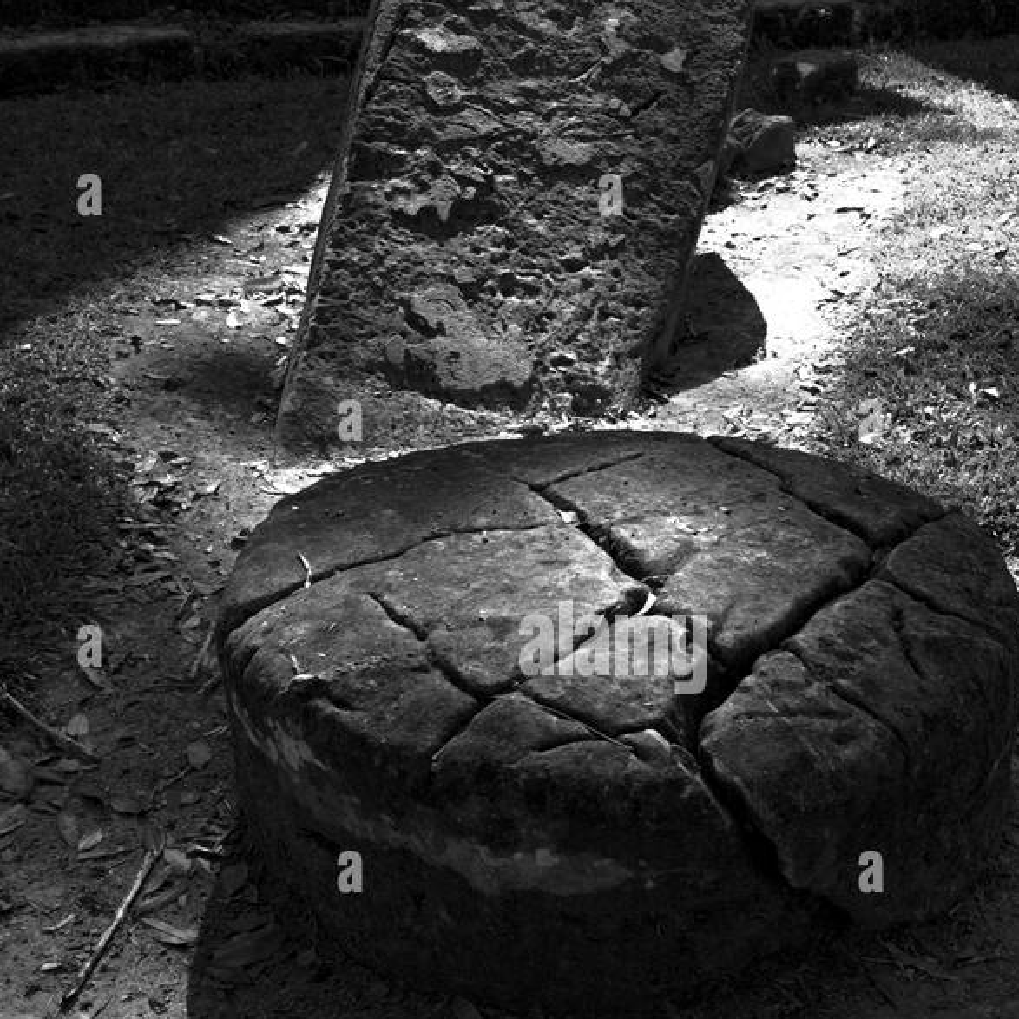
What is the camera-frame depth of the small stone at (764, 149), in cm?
639.6
